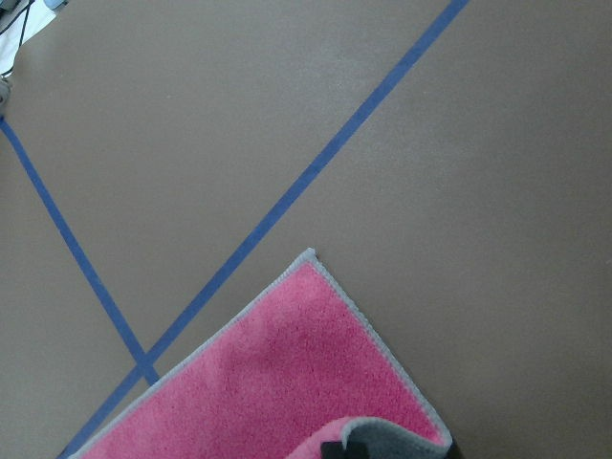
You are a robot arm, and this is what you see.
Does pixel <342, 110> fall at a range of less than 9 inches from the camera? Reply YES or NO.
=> NO.
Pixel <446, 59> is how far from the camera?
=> The depth of pixel <446, 59> is 11.1 inches.
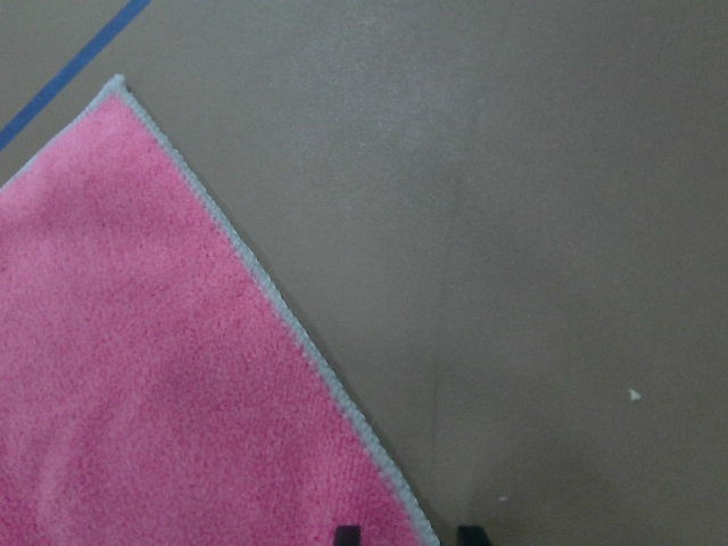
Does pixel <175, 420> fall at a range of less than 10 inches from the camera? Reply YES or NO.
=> YES.
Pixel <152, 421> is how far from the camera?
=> The depth of pixel <152, 421> is 7.6 inches.
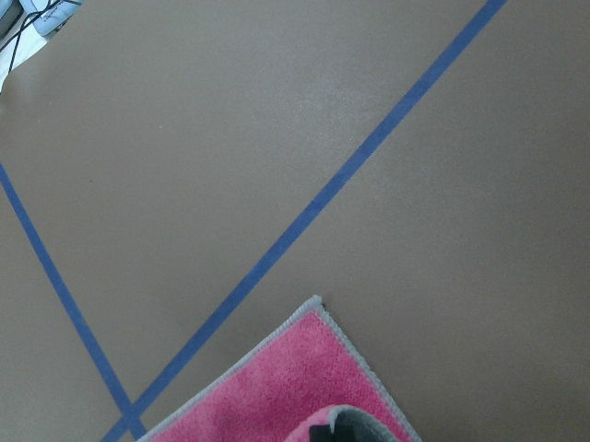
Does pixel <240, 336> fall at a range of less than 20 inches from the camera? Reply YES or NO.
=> YES.
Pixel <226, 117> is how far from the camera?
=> The depth of pixel <226, 117> is 12.9 inches.
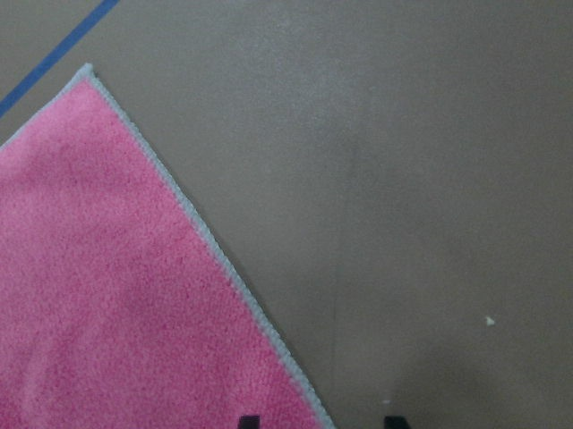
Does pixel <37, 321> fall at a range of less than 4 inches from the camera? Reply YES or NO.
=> NO.
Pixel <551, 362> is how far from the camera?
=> The depth of pixel <551, 362> is 5.8 inches.
